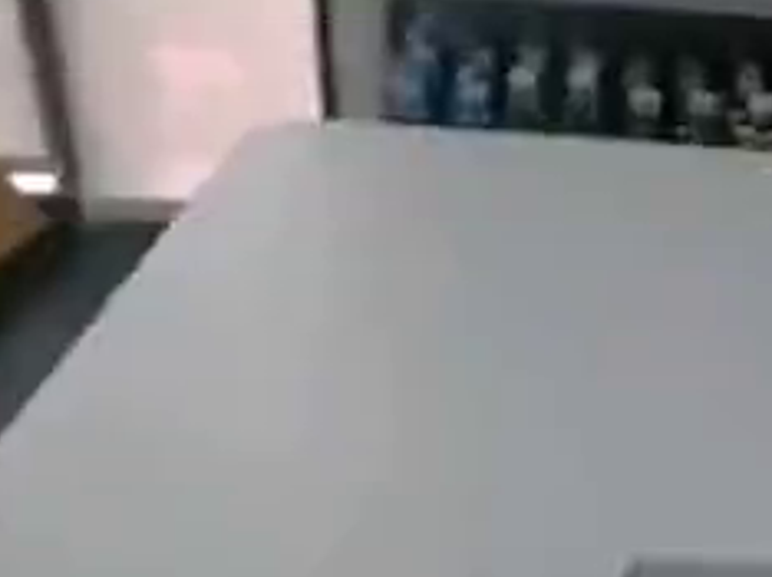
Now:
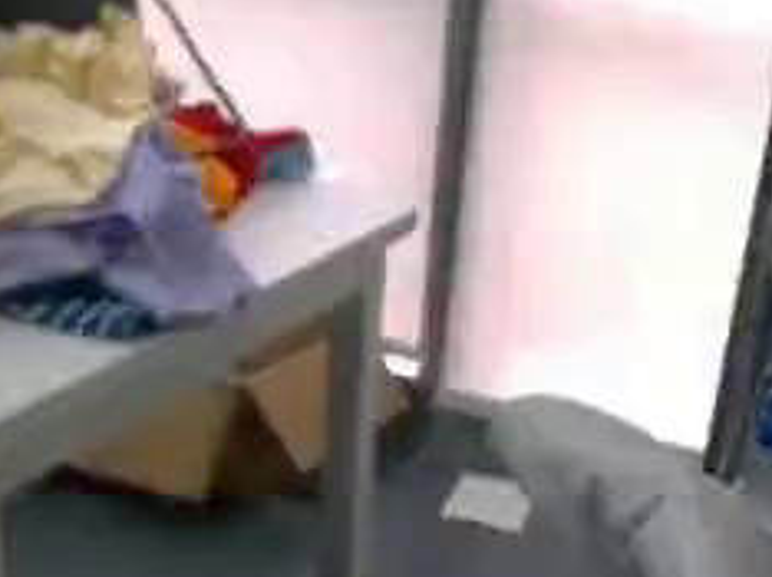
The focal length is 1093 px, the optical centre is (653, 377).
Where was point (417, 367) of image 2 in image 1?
[53, 180]
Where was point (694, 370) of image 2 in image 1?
hidden
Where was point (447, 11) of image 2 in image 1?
out of view
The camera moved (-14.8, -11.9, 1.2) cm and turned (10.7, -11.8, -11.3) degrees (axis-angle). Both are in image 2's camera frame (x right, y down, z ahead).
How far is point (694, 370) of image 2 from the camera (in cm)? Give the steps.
Match in image 1: hidden, so can't triangulate
Depth ≈ 209.8 cm
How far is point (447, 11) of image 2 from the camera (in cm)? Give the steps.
Match in image 1: out of view, so can't triangulate
Depth ≈ 193.4 cm
